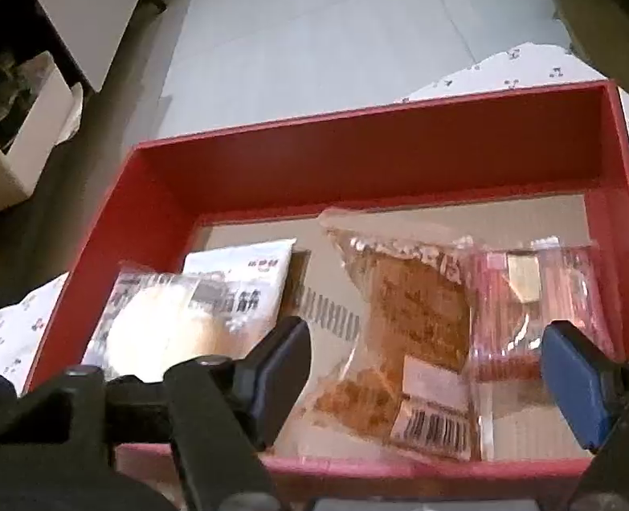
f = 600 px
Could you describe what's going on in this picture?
A gripper with dark jaws is held over an open box containing several packaged items. Inside are a clear wrapper around something pale and round, a white packet, a bag with orange-brown contents and a barcode label, and a pinkish packet. Pale flooring and some patterned white material can be seen around the box.
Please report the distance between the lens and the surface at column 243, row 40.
119.9 centimeters
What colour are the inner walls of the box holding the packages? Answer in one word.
Red
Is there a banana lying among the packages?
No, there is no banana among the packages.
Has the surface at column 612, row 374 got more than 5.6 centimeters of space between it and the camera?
yes
